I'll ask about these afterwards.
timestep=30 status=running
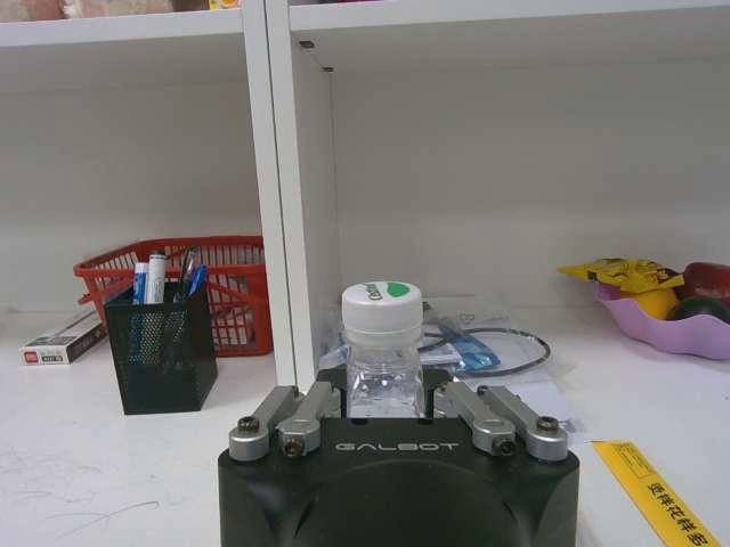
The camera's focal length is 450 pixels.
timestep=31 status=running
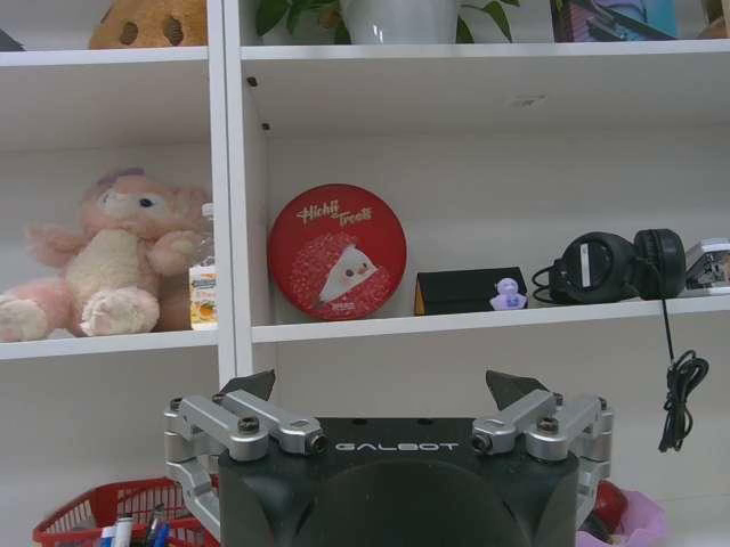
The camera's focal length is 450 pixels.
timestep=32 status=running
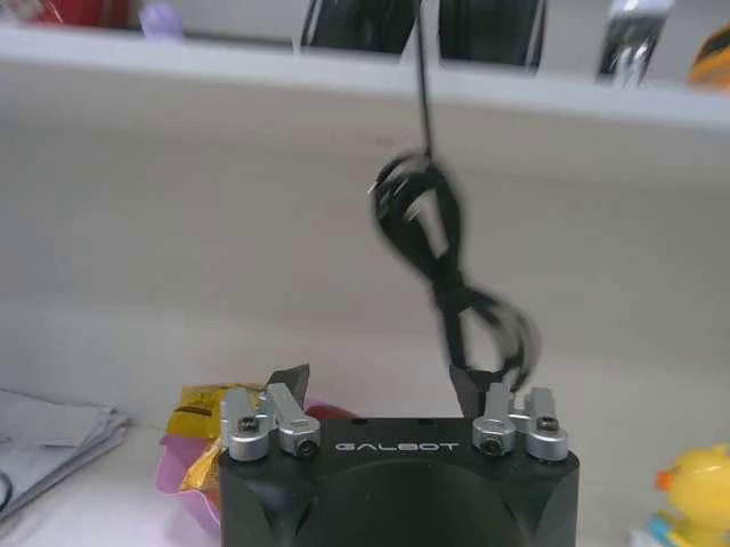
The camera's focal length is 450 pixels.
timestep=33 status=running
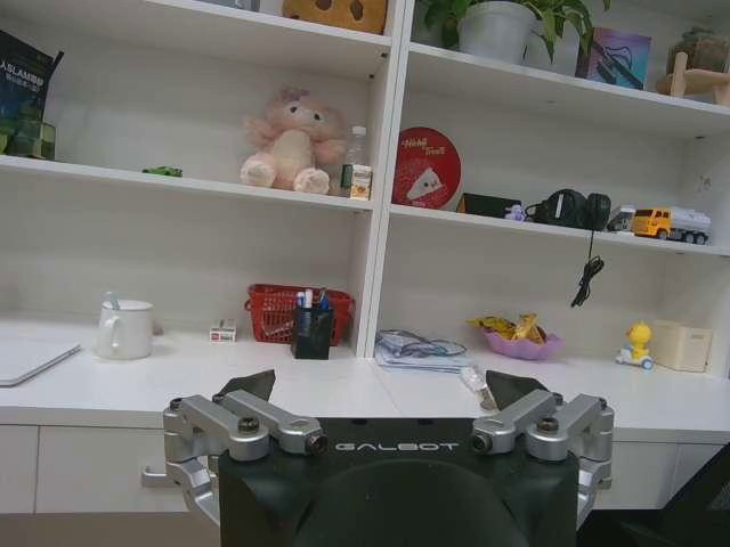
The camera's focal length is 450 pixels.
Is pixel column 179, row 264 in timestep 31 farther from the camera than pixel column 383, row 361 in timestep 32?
Yep.
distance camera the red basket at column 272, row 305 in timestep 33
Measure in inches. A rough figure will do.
About 40 in.
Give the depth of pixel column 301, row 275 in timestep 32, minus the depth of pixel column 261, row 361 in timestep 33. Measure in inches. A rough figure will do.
-15 in.
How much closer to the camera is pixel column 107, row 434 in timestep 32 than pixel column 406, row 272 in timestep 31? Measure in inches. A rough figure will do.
12 in.
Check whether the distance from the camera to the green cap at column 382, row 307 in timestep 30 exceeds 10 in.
Nope.
